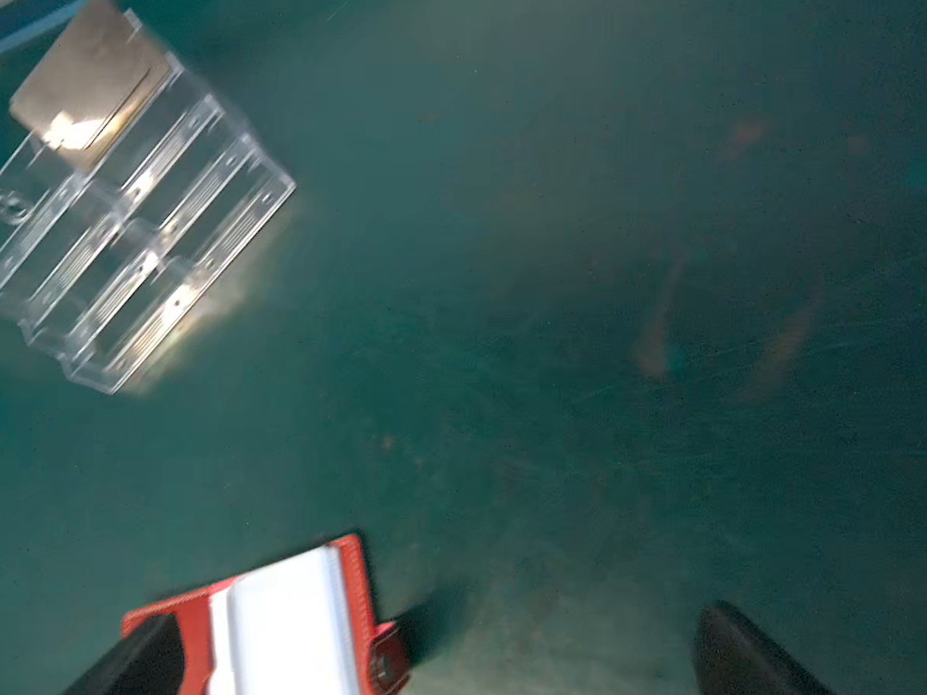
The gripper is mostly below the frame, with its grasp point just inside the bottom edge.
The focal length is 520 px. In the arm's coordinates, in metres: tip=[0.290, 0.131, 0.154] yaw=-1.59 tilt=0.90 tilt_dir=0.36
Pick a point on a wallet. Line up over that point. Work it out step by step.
Wallet: pixel (285, 683)
Where the gripper would land: (573, 607)
Error right in the picture ~ -0.140 m
Error up in the picture ~ -0.036 m
Picture right, in the arm's axes = (cos(yaw), sin(yaw)) = (cos(-1.59), sin(-1.59)) = (-0.019, -1.000)
Picture up, in the arm's axes = (-sin(yaw), cos(yaw)) = (1.000, -0.019)
Move = error right * picture right + error up * picture up = -0.140 * (-0.019, -1.000) + (-0.036) * (1.000, -0.019) = (-0.033, 0.141) m
Goal = tip + move = (0.290, 0.131) + (-0.033, 0.141) = (0.257, 0.272) m
Length of the move = sqrt((-0.033)**2 + 0.141**2) = 0.145 m
Lined up before the move (within 0.02 m)? 0.145 >= 0.02, so no
